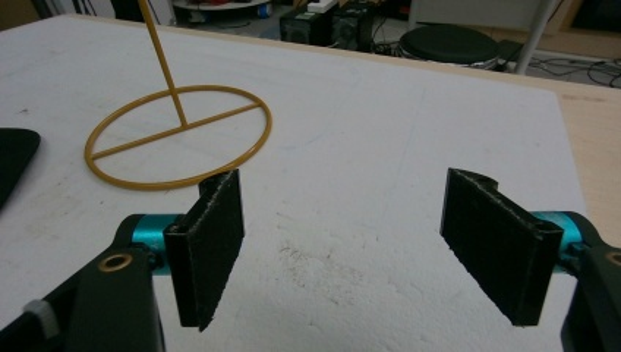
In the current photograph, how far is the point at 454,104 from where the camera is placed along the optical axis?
1.012 feet

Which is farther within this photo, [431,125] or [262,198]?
[431,125]

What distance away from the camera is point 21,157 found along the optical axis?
0.811ft

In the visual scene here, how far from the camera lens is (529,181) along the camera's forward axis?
0.229 meters

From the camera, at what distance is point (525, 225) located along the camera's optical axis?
72mm

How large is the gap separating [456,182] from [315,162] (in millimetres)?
150

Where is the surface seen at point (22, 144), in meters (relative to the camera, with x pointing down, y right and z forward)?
(-0.027, -0.237, 0.261)

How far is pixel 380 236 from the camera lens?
0.194 metres

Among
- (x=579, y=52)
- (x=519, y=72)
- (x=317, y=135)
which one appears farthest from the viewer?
(x=579, y=52)

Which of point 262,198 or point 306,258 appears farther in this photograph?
point 262,198

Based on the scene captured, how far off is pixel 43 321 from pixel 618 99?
492 mm

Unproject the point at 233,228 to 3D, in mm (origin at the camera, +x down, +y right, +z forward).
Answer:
(16, -24, 101)

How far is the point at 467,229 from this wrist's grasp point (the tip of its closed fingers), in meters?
0.043

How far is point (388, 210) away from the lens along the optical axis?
0.688 ft

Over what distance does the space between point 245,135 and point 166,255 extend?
206 millimetres

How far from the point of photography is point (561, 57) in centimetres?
201.5

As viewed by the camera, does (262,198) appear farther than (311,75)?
No

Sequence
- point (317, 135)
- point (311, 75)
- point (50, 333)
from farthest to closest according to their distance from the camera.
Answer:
point (311, 75) > point (317, 135) > point (50, 333)

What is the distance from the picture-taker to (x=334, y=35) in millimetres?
1614

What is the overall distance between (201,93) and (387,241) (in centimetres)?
24.7

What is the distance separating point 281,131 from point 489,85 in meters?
0.233

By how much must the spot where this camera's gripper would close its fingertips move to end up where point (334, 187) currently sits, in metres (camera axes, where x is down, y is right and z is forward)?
(-0.001, 0.009, 0.115)

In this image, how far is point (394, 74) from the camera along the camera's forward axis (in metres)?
0.361

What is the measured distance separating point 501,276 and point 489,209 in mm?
17

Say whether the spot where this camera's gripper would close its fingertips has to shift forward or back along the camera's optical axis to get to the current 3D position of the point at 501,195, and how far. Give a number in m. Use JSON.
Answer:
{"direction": "back", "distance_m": 0.026}

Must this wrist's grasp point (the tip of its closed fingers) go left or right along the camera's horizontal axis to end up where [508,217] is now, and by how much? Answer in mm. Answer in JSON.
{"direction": "right", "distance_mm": 40}

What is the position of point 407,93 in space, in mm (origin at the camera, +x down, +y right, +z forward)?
(-86, 102, 328)
